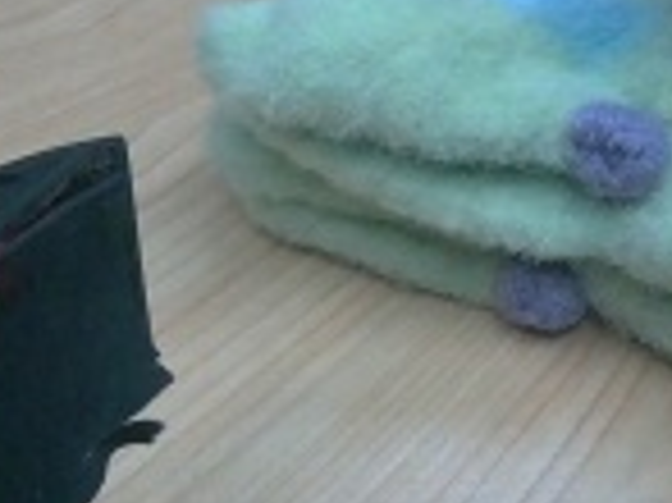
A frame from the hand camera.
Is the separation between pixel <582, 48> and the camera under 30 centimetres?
Yes.

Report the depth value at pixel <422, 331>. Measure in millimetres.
173 millimetres.

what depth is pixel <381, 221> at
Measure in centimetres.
17.6 centimetres.

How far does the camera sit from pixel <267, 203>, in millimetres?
188 millimetres.

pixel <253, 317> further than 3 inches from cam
Yes.

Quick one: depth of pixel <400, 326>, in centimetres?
17.4 centimetres.

